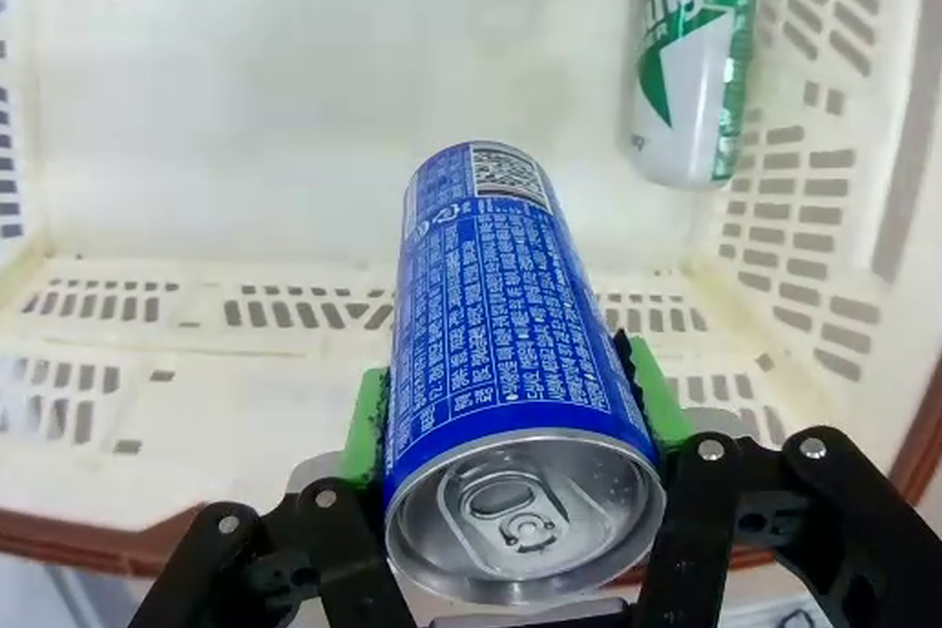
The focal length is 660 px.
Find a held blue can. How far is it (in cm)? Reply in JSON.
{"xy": [504, 360], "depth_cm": 11.4}
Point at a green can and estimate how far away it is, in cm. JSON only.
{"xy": [692, 39], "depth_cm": 26.7}
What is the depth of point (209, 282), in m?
0.308
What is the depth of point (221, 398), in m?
0.227
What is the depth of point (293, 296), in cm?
30.2
